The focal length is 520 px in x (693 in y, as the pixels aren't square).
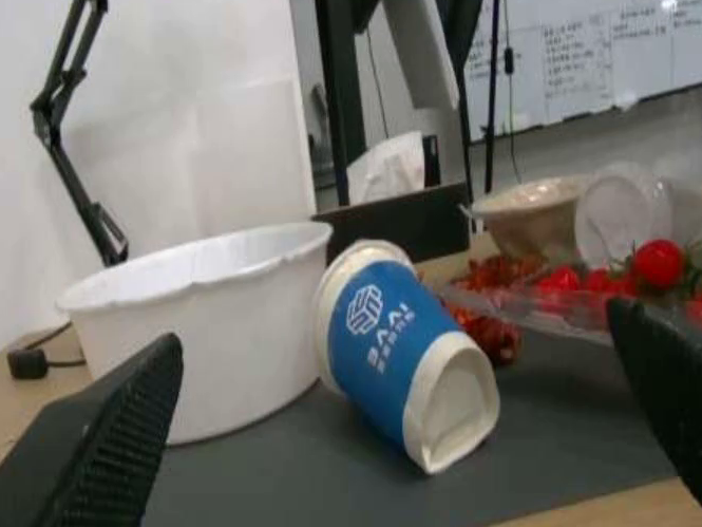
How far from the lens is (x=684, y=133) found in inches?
119.31

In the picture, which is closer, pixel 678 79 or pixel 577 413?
pixel 577 413

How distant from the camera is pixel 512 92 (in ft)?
8.553

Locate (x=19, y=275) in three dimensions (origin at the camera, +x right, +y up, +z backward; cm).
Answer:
(-52.3, -1.4, -80.4)

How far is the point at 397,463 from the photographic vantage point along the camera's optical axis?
0.965ft

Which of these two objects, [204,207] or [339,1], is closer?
[204,207]

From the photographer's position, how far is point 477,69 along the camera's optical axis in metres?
2.568

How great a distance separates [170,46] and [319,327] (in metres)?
0.570

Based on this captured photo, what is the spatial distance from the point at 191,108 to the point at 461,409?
0.637m

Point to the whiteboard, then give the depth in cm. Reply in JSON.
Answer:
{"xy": [602, 7], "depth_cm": 259.2}

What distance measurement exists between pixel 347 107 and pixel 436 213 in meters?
0.286

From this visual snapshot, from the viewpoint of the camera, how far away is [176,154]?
0.795 metres

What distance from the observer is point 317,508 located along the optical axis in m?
0.271

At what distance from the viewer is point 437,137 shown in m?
2.778

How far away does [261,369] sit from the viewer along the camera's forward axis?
1.200 ft

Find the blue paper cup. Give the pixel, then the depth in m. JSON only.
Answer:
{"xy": [402, 368], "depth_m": 0.281}

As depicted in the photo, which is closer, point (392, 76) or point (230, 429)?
point (230, 429)

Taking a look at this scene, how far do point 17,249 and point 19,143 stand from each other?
0.124 m

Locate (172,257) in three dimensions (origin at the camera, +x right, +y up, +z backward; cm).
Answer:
(-18.0, 0.4, -51.9)
